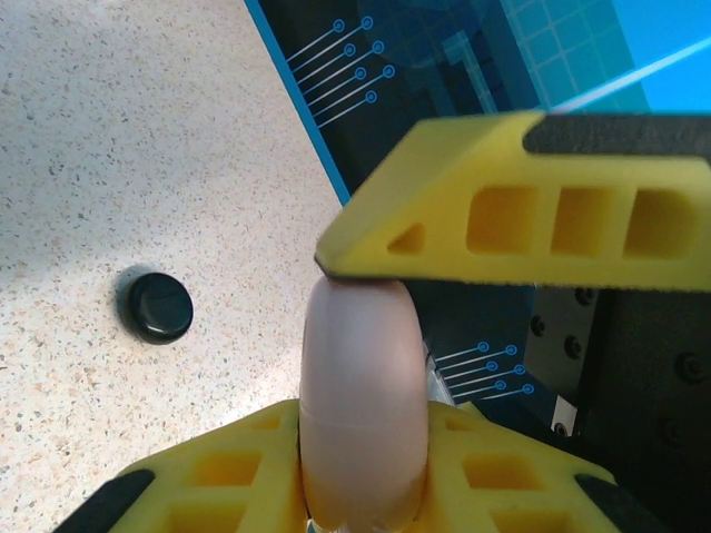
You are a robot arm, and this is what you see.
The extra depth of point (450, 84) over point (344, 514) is 54.0 centimeters.
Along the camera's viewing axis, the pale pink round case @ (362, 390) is 6.0 centimeters out.
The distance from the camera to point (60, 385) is 23.2 centimeters.
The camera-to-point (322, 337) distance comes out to 6.4 centimeters.
